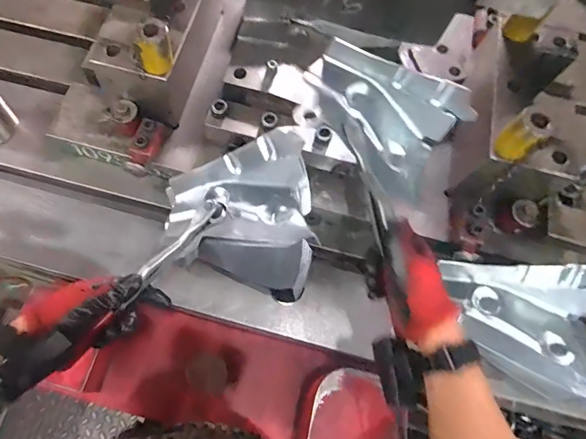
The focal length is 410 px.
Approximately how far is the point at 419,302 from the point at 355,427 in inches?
8.15

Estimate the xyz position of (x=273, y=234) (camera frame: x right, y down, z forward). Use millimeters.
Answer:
(-26, 18, 499)

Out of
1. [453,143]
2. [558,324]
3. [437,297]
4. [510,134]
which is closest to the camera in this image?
[437,297]

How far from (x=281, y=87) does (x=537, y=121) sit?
1.035 feet

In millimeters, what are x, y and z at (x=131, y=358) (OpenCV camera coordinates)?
(-240, 206, 574)

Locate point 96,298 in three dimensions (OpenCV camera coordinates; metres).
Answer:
(-0.215, 0.086, 0.418)

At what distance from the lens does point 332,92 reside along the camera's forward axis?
1.700 ft

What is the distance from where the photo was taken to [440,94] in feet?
1.698

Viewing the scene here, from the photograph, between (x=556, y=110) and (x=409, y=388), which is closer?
(x=409, y=388)

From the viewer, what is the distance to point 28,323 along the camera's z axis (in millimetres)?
389

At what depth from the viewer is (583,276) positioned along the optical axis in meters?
0.547

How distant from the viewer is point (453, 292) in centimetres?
58.6

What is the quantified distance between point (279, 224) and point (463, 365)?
241 mm

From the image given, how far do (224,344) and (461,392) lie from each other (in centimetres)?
33.5

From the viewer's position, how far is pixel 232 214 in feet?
1.690

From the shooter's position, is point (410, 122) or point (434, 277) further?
point (410, 122)

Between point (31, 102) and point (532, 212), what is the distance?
0.767 metres

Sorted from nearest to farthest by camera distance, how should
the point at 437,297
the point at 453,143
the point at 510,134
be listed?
the point at 437,297
the point at 510,134
the point at 453,143

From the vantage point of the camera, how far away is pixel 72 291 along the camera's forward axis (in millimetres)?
425

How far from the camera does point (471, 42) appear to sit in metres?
0.746

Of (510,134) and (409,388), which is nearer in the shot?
(409,388)

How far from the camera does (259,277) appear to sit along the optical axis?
20.17 inches

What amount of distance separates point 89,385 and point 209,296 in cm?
21.0
